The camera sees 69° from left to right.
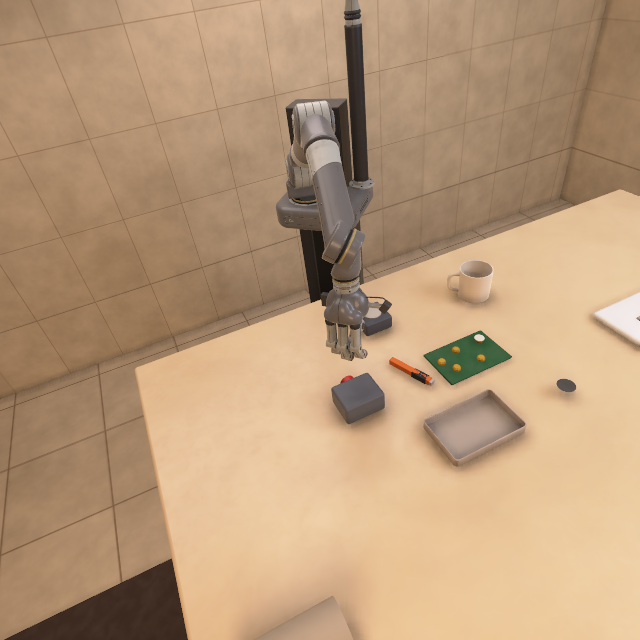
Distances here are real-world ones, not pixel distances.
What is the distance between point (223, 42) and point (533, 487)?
7.045 feet

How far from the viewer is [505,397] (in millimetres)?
1156

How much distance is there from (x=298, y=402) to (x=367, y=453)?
239 mm

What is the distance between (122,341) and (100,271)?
0.475 metres

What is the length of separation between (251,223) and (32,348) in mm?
1372

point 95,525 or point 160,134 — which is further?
point 160,134

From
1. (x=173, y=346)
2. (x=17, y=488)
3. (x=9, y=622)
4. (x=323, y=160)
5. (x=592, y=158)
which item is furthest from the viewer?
(x=592, y=158)

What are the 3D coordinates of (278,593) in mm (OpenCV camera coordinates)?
(-78, 514, 865)

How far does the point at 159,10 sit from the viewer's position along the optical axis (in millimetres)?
1922

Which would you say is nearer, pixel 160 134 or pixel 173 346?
pixel 160 134

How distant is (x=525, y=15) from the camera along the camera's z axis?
2.640 m

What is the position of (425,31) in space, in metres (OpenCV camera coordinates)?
(0.561, -1.533, 2.446)

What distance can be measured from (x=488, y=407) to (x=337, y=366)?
0.411 meters

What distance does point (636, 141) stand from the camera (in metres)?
2.943

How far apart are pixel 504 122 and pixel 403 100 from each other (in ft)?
2.708

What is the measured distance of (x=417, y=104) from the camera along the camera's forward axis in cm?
266.3

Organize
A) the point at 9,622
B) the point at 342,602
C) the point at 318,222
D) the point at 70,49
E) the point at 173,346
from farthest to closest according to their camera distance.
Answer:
the point at 173,346 → the point at 70,49 → the point at 9,622 → the point at 318,222 → the point at 342,602

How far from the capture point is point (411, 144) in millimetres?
2794

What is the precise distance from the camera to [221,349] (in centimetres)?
141.2

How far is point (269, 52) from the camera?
2.185m

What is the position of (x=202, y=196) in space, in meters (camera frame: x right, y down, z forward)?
(-0.620, -0.652, 2.430)

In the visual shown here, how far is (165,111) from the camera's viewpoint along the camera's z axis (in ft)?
7.012

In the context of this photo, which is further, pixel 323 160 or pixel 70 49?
pixel 70 49
